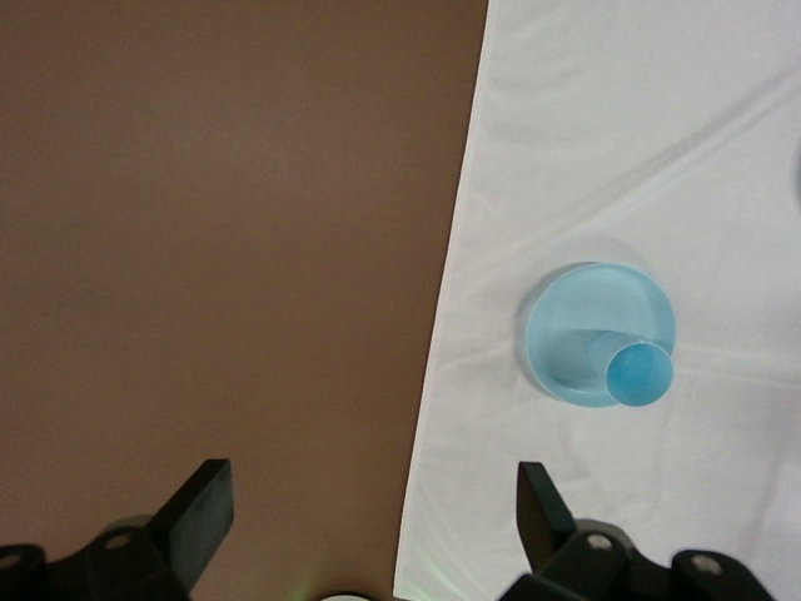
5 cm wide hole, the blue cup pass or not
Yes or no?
No
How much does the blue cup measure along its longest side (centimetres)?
10.4
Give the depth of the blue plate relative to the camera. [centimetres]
60.8
